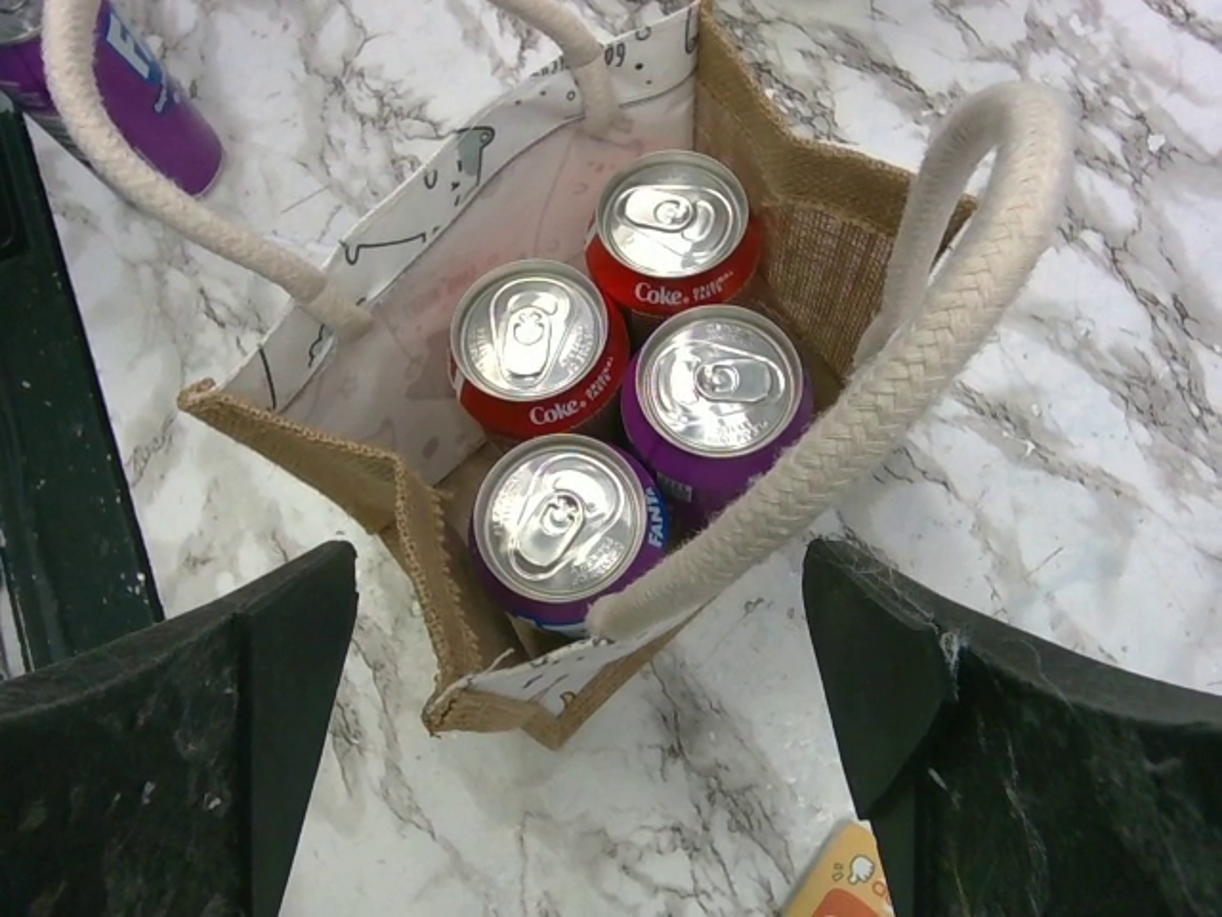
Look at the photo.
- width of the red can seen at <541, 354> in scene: 6.1 cm.
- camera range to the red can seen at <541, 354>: 25.1 cm.
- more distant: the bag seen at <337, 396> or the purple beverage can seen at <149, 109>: The purple beverage can.
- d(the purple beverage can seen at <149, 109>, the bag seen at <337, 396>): 23.7 cm.
